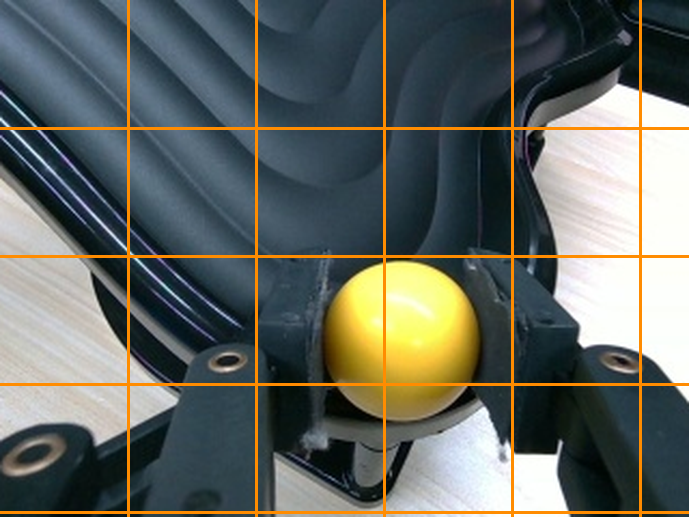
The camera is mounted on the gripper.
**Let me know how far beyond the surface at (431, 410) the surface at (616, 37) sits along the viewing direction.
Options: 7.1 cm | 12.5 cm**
12.5 cm

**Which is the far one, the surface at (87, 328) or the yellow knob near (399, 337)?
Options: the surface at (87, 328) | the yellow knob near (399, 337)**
the surface at (87, 328)

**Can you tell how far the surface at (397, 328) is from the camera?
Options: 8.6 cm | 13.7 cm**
8.6 cm

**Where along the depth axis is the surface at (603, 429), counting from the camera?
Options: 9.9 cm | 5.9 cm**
5.9 cm

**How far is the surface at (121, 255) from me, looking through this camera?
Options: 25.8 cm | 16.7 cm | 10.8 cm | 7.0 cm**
10.8 cm

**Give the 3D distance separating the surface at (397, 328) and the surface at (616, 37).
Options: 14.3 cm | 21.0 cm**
21.0 cm

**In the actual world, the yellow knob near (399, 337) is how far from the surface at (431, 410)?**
1.7 cm

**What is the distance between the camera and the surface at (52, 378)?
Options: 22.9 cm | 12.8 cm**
22.9 cm

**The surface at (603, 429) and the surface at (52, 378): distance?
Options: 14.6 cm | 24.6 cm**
24.6 cm

